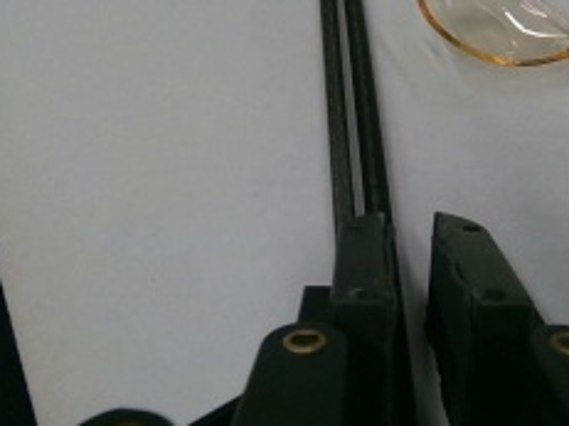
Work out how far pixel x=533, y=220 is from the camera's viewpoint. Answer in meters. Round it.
0.11

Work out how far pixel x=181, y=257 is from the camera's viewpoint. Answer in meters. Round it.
0.13

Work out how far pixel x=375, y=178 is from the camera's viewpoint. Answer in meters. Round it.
0.12

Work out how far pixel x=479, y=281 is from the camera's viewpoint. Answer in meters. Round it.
0.07

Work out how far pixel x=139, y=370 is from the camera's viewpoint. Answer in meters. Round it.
0.12

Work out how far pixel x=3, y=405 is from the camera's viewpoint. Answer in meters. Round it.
0.21

